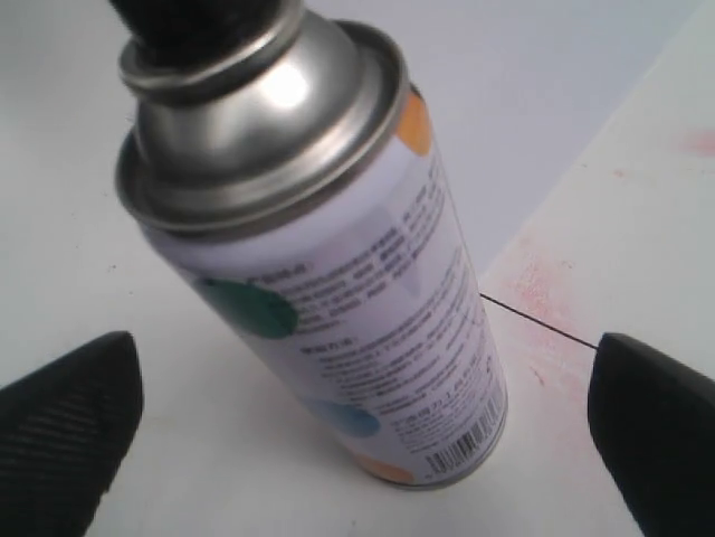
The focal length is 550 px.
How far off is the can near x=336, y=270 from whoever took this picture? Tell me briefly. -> 95 mm or so.
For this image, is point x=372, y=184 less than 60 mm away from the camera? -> No
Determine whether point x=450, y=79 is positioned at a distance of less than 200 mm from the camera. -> No
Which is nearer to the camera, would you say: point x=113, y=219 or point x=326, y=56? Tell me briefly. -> Point x=326, y=56, I think.
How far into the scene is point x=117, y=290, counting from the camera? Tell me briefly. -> I'd say 291 mm.
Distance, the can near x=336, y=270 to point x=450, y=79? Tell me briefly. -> roughly 249 mm
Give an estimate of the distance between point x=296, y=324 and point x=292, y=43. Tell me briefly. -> Just about 50 mm.
